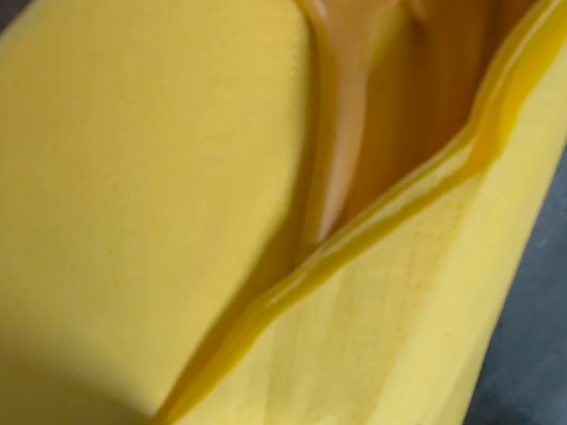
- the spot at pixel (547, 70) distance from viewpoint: 96 mm
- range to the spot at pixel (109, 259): 74 mm
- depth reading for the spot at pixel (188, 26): 69 mm
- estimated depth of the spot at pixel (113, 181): 70 mm
